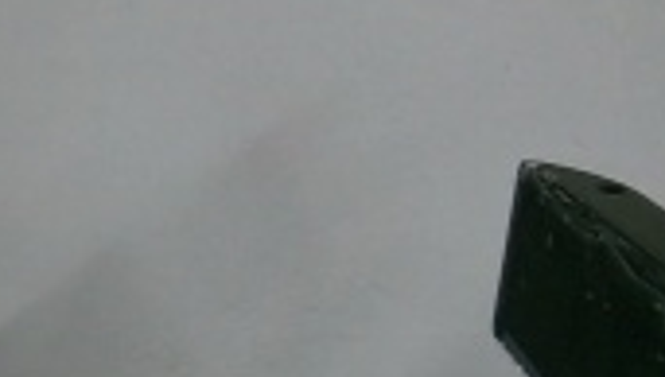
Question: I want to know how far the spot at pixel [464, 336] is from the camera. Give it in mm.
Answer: 155 mm

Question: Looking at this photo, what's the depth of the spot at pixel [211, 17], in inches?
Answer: 6 in

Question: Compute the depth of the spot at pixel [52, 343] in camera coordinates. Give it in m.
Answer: 0.13 m

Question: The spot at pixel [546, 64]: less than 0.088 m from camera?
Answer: no

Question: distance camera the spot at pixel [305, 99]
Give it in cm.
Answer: 16 cm

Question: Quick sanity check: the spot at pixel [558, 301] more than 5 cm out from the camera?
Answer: yes

